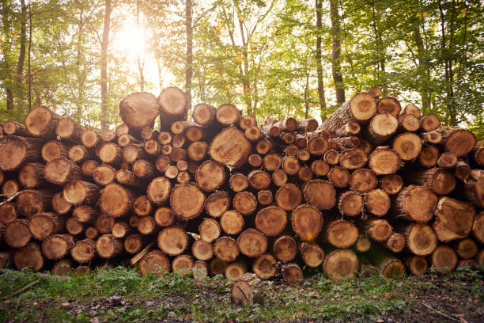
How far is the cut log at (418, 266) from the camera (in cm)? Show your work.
Edges: (406, 265), (428, 265)
Real size ~ 31.1 cm
Apparent size = 428 - 406 = 22 px
Focal length ~ 250 px
Depth = focal length * real size / apparent size = 250 * 31.1 / 22 = 353.4 cm
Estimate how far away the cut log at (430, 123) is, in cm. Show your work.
Edges: (420, 123), (440, 123)
Real size ~ 31.4 cm
Apparent size = 440 - 420 = 20 px
Depth = focal length * real size / apparent size = 250 * 31.4 / 20 = 392.5 cm
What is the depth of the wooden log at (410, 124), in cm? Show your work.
Edges: (399, 123), (419, 123)
Real size ~ 30.9 cm
Apparent size = 419 - 399 = 20 px
Depth = focal length * real size / apparent size = 250 * 30.9 / 20 = 386.2 cm
